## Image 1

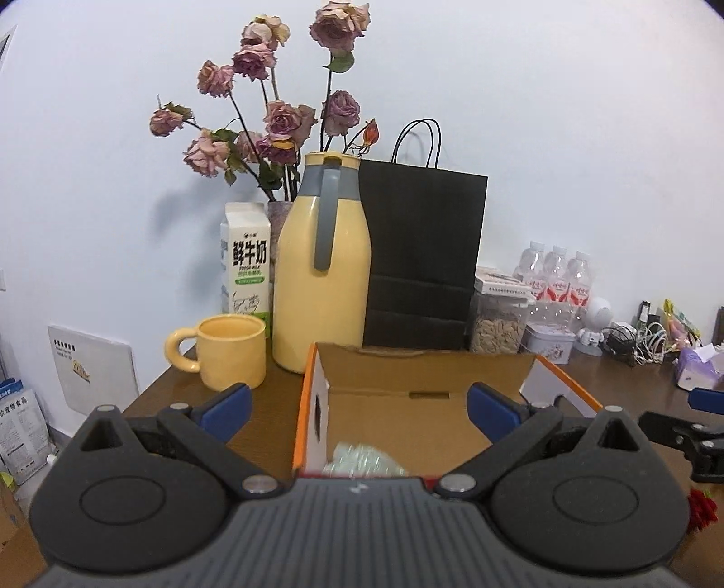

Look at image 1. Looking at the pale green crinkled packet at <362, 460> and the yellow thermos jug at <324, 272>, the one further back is the yellow thermos jug.
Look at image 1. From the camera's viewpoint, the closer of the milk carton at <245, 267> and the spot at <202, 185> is the milk carton at <245, 267>.
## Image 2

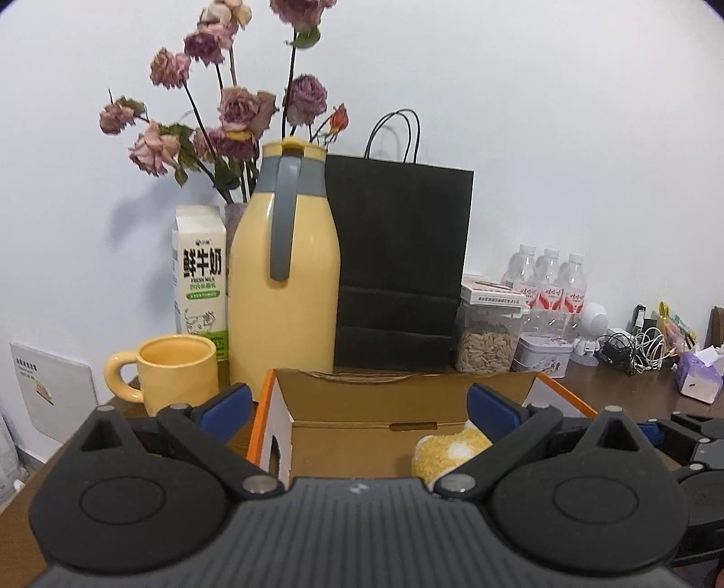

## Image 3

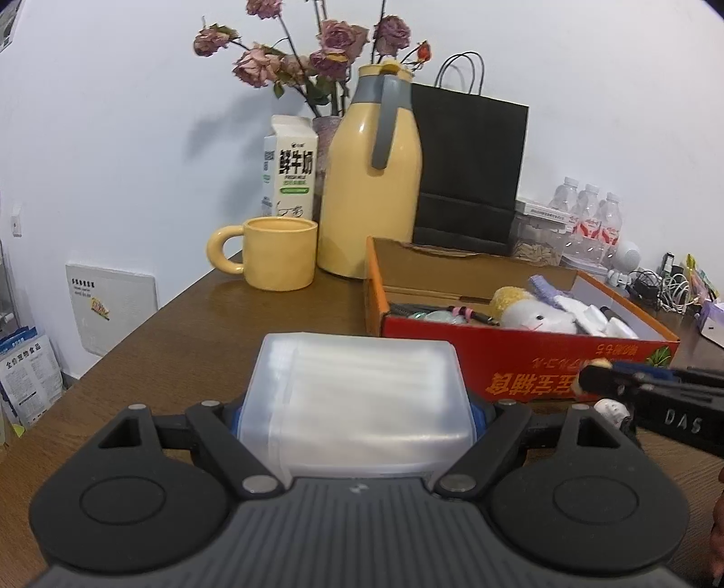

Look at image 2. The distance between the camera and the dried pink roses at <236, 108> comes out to 34.6cm.
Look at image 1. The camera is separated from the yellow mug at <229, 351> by 38.6cm.
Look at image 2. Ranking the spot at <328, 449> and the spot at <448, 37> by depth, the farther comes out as the spot at <448, 37>.
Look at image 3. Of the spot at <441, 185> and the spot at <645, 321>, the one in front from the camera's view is the spot at <645, 321>.
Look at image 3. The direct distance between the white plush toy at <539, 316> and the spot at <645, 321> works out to 17.4cm.
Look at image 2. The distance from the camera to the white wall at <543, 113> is 54.5cm.
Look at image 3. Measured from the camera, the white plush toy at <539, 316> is 27.0cm away.
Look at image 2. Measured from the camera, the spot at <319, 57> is 51.2cm away.
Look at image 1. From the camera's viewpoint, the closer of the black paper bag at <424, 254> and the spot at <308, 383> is the spot at <308, 383>.
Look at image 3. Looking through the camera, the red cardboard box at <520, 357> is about 22.0cm away.
